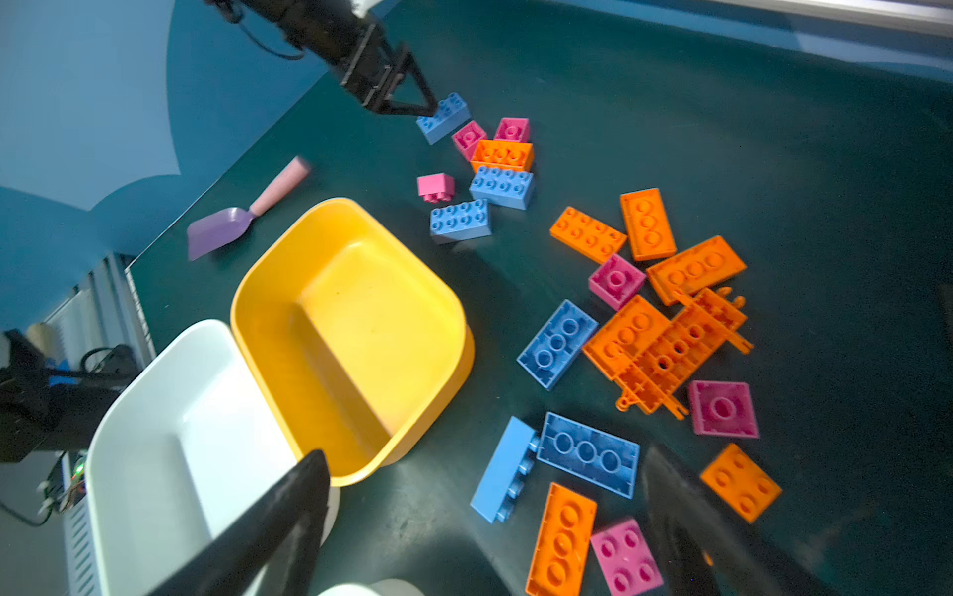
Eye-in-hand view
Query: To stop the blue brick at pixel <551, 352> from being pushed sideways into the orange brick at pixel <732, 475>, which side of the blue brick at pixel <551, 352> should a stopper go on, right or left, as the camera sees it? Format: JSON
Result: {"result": "right"}
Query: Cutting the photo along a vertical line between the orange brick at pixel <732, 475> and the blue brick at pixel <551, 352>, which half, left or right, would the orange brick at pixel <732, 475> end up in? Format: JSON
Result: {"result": "right"}
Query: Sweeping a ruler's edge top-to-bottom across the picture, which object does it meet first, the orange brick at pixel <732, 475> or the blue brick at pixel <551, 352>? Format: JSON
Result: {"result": "the blue brick"}
